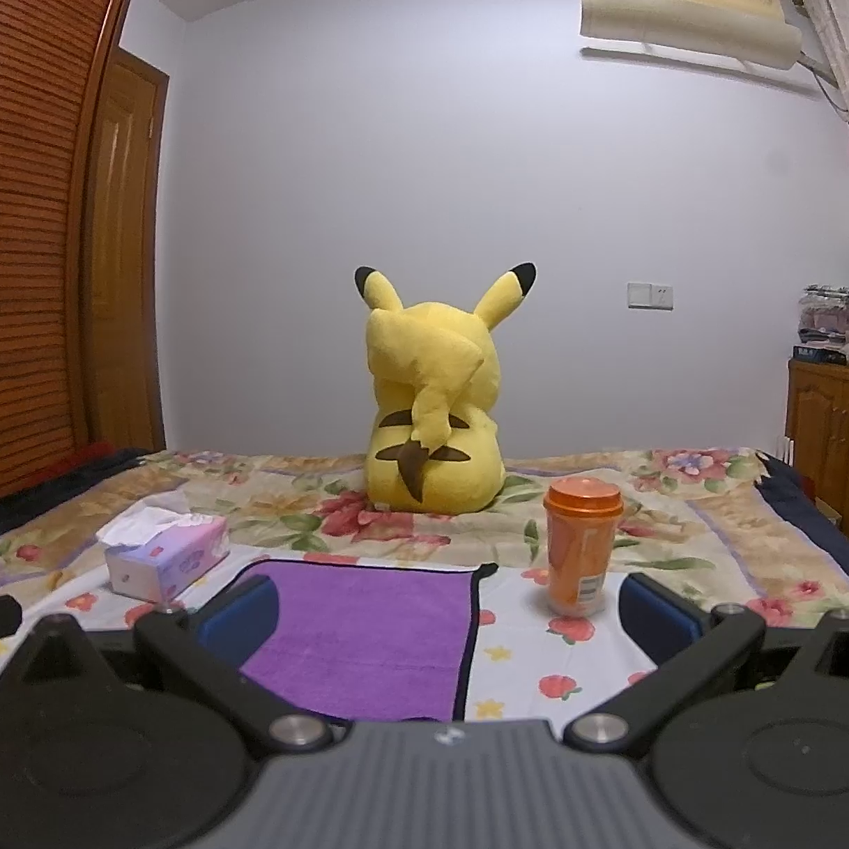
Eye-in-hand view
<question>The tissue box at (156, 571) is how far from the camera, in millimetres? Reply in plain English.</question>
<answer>From where the picture was taken, the tissue box at (156, 571) is about 498 millimetres away.</answer>
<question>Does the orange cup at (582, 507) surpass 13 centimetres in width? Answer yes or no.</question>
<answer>No.</answer>
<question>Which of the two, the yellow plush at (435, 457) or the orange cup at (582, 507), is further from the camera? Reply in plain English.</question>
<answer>From the camera's viewpoint, the farther of the yellow plush at (435, 457) and the orange cup at (582, 507) is the yellow plush.</answer>
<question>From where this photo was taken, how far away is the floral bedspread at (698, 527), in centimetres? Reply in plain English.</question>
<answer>In this image, the depth of the floral bedspread at (698, 527) is roughly 77.3 centimetres.</answer>
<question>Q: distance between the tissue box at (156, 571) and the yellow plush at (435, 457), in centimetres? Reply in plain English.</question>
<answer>The distance of the tissue box at (156, 571) from the yellow plush at (435, 457) is about 47.1 centimetres.</answer>
